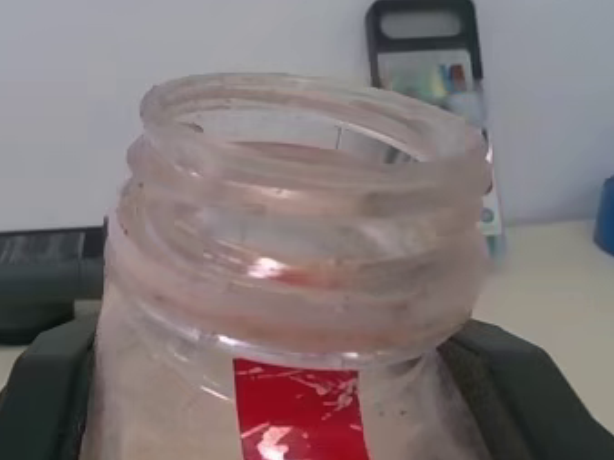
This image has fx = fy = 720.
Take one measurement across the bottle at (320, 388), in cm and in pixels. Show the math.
True size ≈ 3.8 cm
Endpoints: (93, 388), (453, 388)
Apparent size = 453 - 93 = 360 px
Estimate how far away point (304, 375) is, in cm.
7.1
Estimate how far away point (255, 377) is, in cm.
7.1
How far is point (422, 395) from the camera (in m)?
0.074
